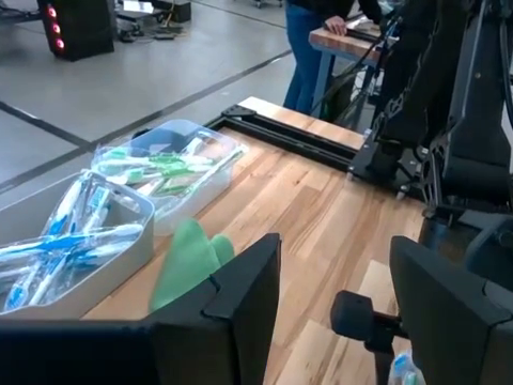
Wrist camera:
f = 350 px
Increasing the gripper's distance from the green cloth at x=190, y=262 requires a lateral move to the right.
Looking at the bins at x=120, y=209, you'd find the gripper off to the right in this shot.
